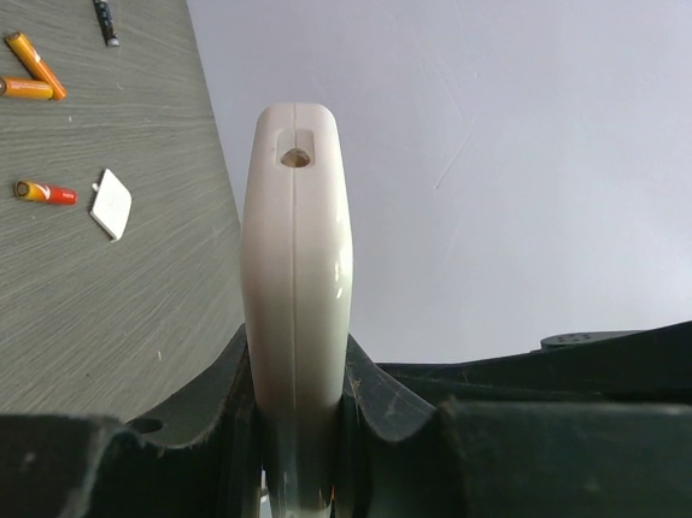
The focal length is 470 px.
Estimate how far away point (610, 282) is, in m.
0.745
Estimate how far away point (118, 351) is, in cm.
33.7
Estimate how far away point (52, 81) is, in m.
0.296
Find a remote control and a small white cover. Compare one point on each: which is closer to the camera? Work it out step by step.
Remote control: at (294, 264), depth ≈ 7.2 cm
Small white cover: at (111, 204), depth ≈ 35.3 cm
Comparison: 7.2 < 35.3
Answer: remote control
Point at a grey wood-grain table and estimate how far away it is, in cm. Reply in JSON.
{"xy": [65, 312], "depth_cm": 28.7}
